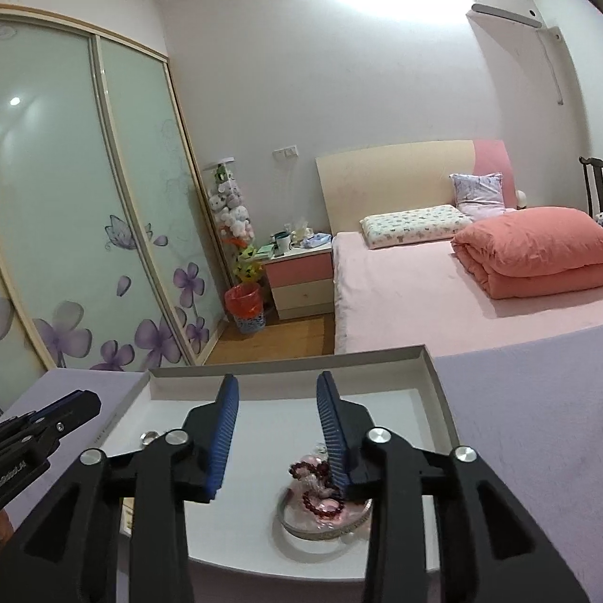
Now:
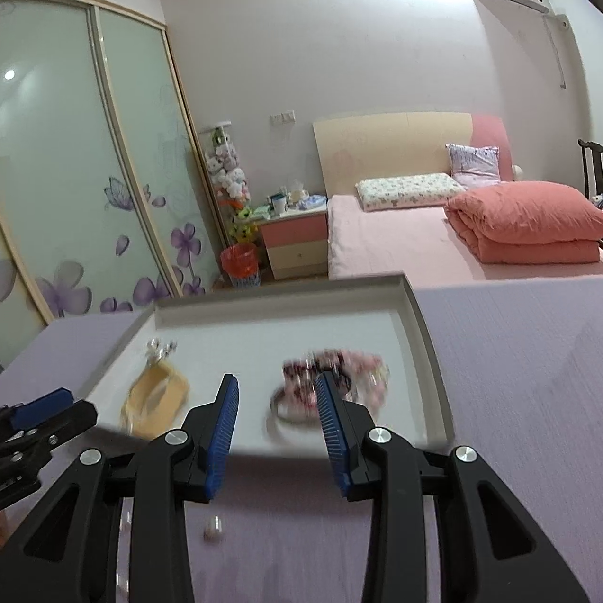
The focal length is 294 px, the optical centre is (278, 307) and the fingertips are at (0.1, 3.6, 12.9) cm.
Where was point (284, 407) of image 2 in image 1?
[292, 511]
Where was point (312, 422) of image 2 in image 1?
[322, 536]
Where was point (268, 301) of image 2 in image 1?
[275, 376]
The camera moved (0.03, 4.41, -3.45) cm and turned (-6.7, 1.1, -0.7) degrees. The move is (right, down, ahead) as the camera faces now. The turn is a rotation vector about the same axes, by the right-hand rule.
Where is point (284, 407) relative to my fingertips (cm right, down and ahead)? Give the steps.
In image 1: (292, 511)
Lens distortion: too large to triangulate
Depth by eye ≈ 21.6 cm
Right of the camera ≈ 0.5 cm
Down from the camera ≈ 7.7 cm
From the fingertips = (right, down, depth) − fingertips = (0.5, 7.7, 21.6) − (0.1, 3.6, 12.9) = (0.4, 4.1, 8.7) cm
If I closed now, would that point be between the fingertips? no
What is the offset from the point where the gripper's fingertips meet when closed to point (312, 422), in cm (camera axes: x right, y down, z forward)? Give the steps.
In image 1: (322, 536)
Lens distortion: too large to triangulate
Depth by eye ≈ 19.8 cm
Right of the camera ≈ 2.4 cm
Down from the camera ≈ 8.3 cm
From the fingertips = (right, down, depth) − fingertips = (2.4, 8.3, 19.8) − (0.1, 3.6, 12.9) = (2.3, 4.7, 6.9) cm
If I closed now, would that point be between the fingertips? no
